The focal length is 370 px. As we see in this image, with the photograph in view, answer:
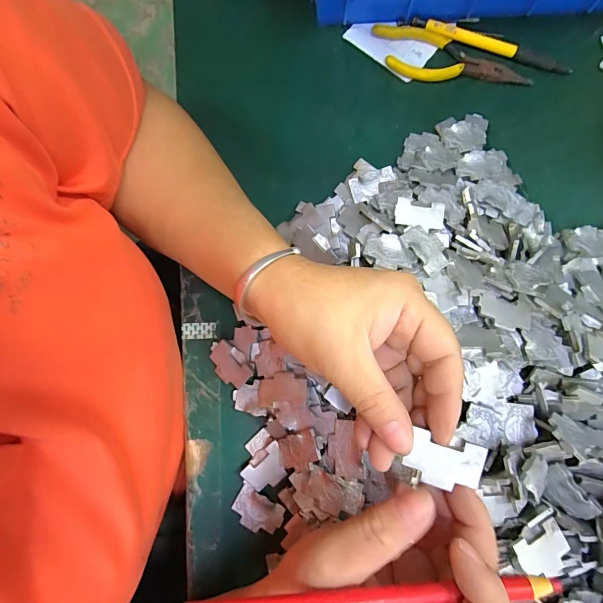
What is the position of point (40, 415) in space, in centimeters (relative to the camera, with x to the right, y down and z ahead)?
(-11.4, 5.0, 16.1)

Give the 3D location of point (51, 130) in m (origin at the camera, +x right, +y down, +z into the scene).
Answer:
(-0.114, -0.078, 0.168)

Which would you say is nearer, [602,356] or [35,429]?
[35,429]

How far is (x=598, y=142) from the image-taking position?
0.319 metres

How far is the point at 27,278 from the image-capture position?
5.88 inches

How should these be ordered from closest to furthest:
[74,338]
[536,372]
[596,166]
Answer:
[74,338] → [536,372] → [596,166]

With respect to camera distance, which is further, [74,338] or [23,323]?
[74,338]

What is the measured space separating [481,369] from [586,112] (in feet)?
0.840

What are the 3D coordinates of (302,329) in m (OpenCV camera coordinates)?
(0.001, 0.014, 0.177)

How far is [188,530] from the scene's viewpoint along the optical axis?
0.266m

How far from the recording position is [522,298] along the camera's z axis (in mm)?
255

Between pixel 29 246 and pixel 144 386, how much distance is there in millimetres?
103

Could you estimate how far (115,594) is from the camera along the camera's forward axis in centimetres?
19.3

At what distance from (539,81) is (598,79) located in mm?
53

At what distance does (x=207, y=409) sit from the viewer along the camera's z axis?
0.281 meters

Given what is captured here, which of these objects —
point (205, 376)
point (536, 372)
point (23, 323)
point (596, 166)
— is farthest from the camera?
point (596, 166)

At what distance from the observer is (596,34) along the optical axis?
0.330m

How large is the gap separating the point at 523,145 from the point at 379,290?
0.825 ft

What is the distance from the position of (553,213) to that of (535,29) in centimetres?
16.7

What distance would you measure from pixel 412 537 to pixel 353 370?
7.6 centimetres

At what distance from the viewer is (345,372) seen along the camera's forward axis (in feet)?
0.561

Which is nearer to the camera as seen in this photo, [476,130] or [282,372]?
[282,372]

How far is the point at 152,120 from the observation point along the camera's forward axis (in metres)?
0.236
